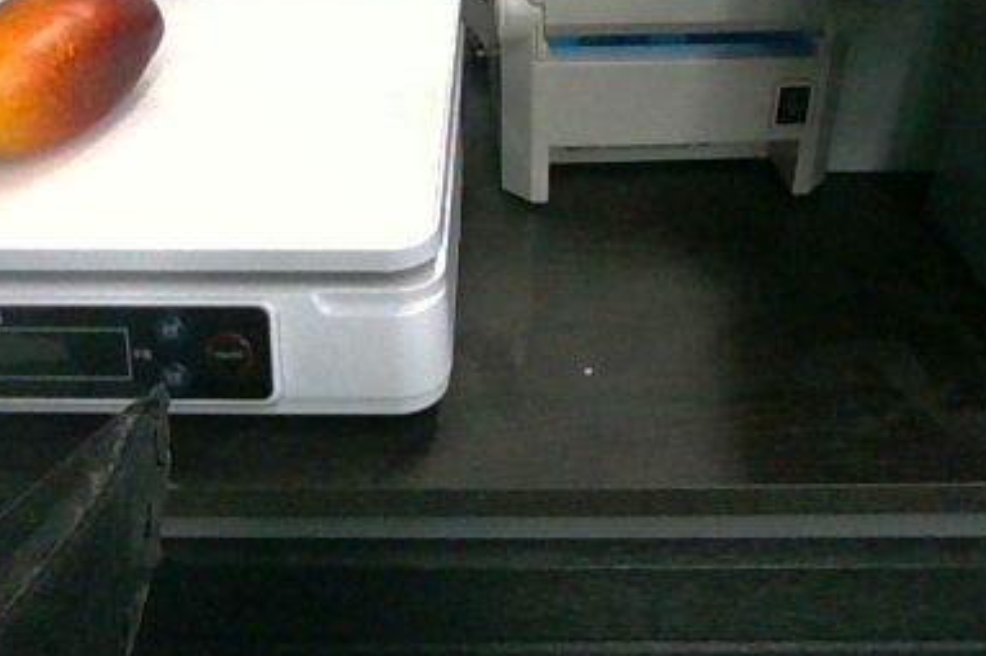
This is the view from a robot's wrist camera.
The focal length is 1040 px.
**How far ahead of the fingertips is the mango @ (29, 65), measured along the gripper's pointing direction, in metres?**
0.286 metres.

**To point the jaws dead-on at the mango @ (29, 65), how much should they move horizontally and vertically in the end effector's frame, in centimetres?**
Left 18.5 centimetres / down 8.5 centimetres.

